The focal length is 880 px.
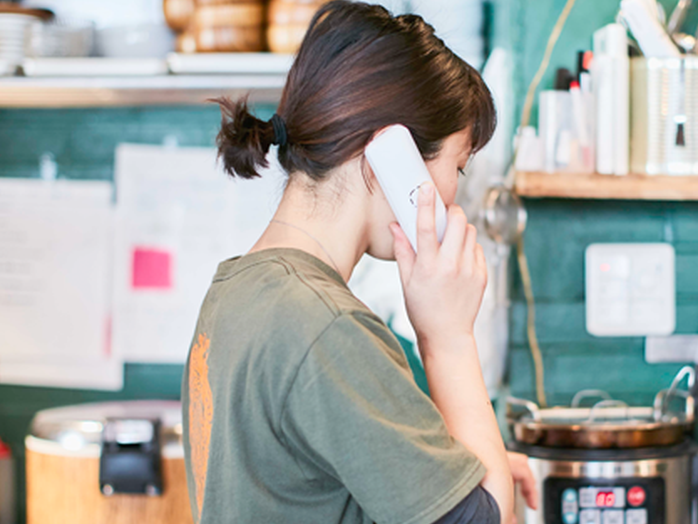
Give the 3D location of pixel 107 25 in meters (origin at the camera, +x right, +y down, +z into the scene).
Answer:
(-0.50, -0.49, 1.91)

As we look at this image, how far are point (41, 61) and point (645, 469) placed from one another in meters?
1.31

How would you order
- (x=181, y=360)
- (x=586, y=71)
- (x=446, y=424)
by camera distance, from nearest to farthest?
(x=446, y=424), (x=586, y=71), (x=181, y=360)

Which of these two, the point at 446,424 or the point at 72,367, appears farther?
the point at 72,367

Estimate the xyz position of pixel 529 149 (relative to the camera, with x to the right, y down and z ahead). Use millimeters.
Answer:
(304, -189, 1468)

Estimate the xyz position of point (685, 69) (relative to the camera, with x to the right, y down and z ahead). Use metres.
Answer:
(0.56, -0.32, 1.44)

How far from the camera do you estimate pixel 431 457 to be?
70cm

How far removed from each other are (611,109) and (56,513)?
118 cm

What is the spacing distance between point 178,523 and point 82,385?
19.3 inches

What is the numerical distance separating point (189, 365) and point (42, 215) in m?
1.12

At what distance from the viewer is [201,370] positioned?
88 cm

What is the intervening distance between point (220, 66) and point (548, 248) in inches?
27.3

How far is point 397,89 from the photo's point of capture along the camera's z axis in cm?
79

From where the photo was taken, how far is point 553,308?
158cm

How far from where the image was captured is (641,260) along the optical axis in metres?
1.56

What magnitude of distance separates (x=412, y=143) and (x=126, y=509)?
40.8 inches

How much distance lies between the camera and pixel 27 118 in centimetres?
195

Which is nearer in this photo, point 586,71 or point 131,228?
point 586,71

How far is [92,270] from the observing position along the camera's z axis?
193 cm

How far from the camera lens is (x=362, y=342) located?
706 mm

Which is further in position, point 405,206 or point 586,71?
point 586,71

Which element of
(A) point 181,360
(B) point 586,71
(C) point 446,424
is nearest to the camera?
(C) point 446,424

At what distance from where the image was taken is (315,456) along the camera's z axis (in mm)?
727
